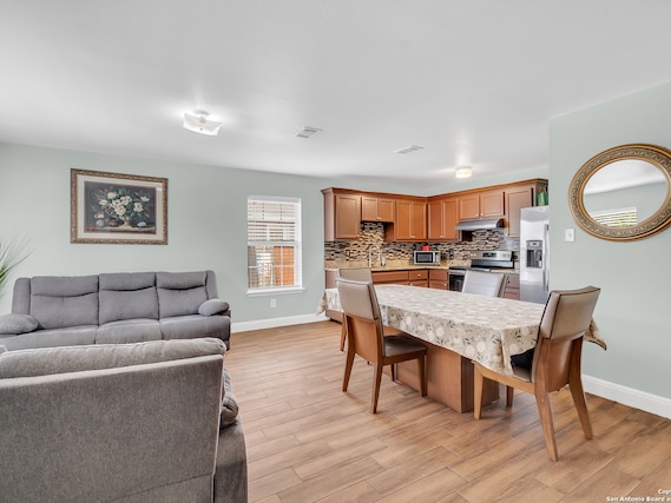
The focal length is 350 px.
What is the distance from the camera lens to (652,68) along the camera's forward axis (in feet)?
7.36

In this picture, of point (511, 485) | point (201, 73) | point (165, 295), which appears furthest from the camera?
point (165, 295)

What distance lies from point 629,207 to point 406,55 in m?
2.01

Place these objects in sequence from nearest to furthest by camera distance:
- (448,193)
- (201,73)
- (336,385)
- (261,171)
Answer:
(201,73) → (336,385) → (261,171) → (448,193)

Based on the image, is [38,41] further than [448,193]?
No

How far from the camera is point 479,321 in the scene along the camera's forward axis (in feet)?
6.82

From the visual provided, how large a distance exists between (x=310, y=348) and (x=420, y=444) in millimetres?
2138

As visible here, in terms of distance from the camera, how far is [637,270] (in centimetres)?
258

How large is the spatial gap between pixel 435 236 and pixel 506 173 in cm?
152

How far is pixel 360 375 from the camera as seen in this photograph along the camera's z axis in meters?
3.24

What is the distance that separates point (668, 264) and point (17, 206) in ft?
19.2

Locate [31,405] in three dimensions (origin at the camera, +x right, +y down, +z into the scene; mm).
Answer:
(-896, 455, 1012)

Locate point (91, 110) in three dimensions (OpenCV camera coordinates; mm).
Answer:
(-1968, -1140, 2779)

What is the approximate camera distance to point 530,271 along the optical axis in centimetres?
426

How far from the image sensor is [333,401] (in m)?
2.70

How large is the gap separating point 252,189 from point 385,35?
345 cm

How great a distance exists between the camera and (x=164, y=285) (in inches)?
158

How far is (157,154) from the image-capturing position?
162 inches

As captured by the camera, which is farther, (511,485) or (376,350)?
(376,350)

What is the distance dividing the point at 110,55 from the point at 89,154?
2498 millimetres

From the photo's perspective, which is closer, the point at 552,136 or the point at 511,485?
the point at 511,485

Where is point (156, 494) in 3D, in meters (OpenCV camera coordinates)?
(-0.61, 0.82, 1.17)

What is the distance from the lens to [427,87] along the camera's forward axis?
2481 mm
